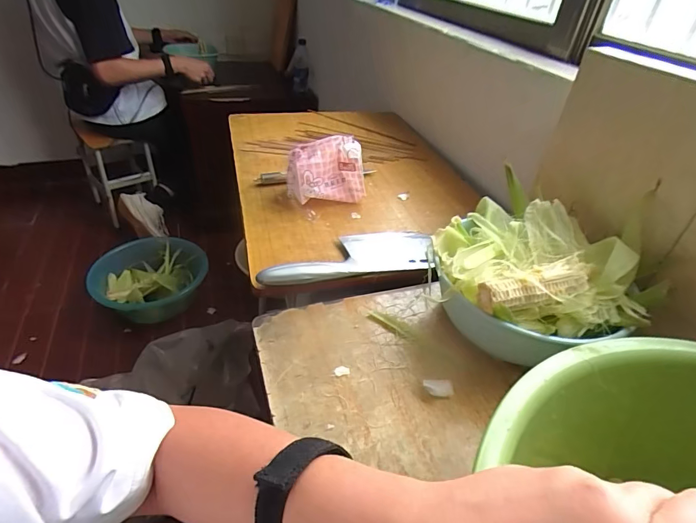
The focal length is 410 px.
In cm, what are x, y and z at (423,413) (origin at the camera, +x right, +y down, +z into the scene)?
(6.8, 13.7, 36.4)

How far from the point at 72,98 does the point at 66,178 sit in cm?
30.2

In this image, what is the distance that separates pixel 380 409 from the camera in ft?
1.195

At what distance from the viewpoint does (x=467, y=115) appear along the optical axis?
2.597 feet

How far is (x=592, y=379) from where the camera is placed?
0.880 feet

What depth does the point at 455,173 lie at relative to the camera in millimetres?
670

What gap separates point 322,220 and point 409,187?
0.171 meters

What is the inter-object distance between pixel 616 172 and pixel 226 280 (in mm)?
1089

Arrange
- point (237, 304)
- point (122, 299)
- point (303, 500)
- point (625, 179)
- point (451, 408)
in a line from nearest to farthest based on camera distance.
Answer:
point (303, 500), point (451, 408), point (625, 179), point (122, 299), point (237, 304)

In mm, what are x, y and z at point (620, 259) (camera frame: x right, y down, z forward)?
(242, -2, 361)

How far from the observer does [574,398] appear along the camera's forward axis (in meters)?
0.266

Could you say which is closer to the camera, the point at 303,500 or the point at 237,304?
the point at 303,500

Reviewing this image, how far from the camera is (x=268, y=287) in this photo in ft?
1.456

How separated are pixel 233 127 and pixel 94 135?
494mm

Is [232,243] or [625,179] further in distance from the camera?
[232,243]

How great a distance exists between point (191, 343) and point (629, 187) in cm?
88.8

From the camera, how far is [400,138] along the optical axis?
0.733 metres

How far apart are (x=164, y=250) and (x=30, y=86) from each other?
0.487 meters

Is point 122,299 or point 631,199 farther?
point 122,299

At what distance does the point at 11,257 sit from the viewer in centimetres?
101.2

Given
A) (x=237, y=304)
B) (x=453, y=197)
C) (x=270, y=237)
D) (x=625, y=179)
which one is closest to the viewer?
(x=625, y=179)

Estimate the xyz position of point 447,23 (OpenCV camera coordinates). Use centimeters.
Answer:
(14.9, -35.5, 60.7)

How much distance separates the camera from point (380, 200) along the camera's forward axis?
0.607 meters
